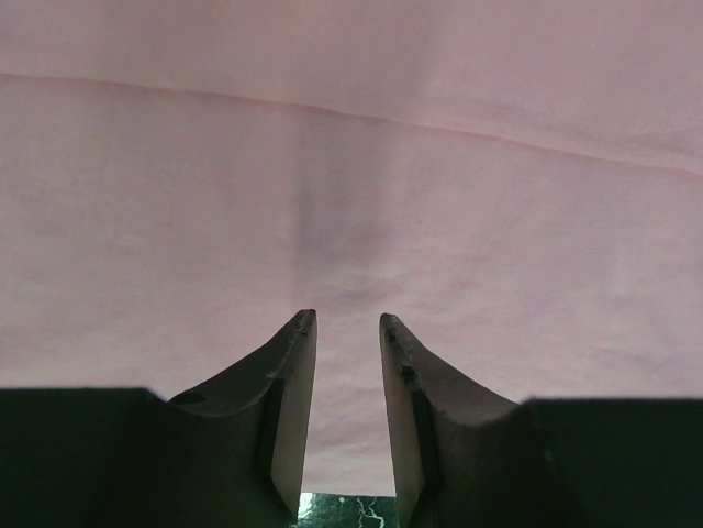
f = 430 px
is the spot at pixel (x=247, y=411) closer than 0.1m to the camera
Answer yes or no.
Yes
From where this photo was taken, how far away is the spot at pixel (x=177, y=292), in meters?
It's roughly 0.173m from the lens.
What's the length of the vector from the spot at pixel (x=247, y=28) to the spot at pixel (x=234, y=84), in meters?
It's about 0.018m.
